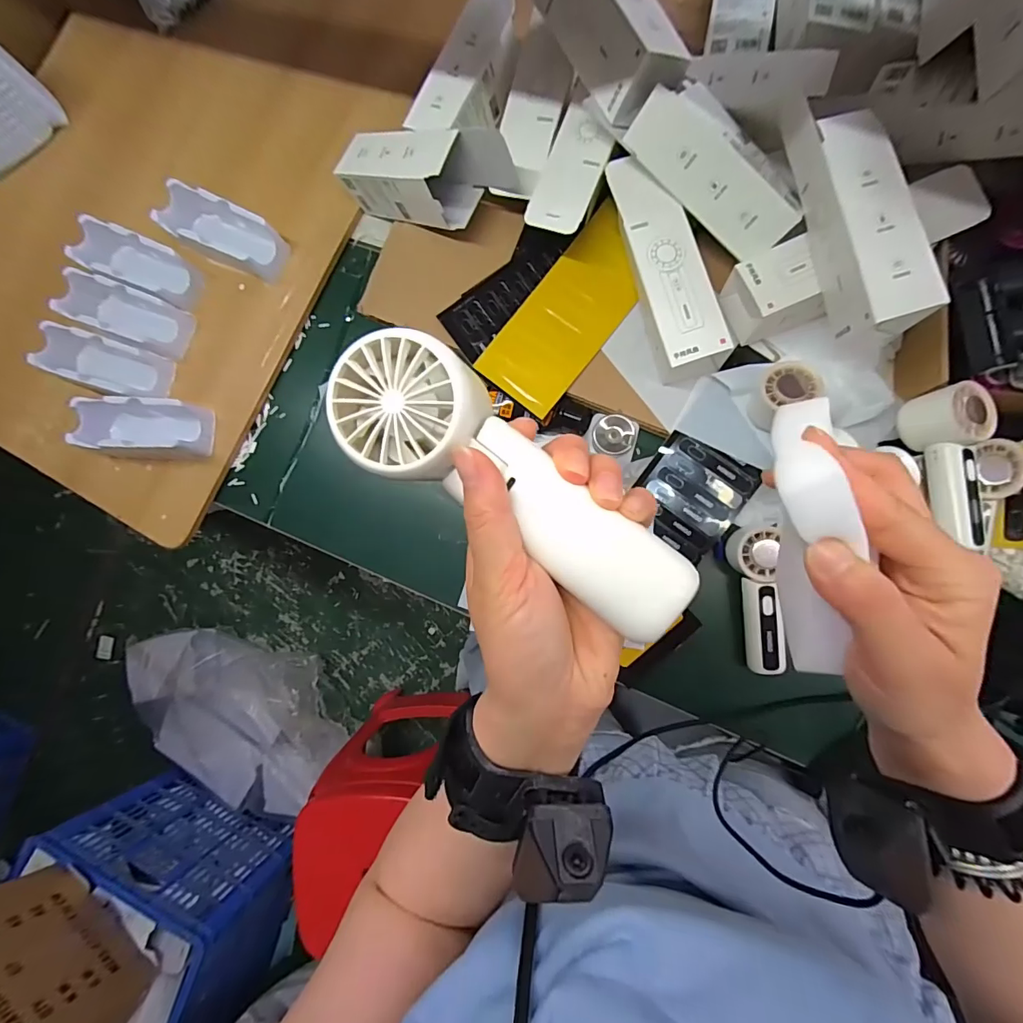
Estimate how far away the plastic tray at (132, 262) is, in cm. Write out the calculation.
Endpoints: (65, 247), (196, 299)
True size ≈ 19.2 cm
Size in the image = √((196 - 65)² + (299 - 247)²) = 141 px
Focal length ≈ 470 px
Distance from the camera = focal length · true size / size in the image = 470 · 19.2 / 141 = 64.0 cm
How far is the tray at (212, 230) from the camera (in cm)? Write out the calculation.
Endpoints: (153, 210), (281, 271)
True size ≈ 19.0 cm
Size in the image = √((281 - 153)² + (271 - 210)²) = 142 px
Distance from the camera = focal length · true size / size in the image = 470 · 19.0 / 142 = 62.9 cm
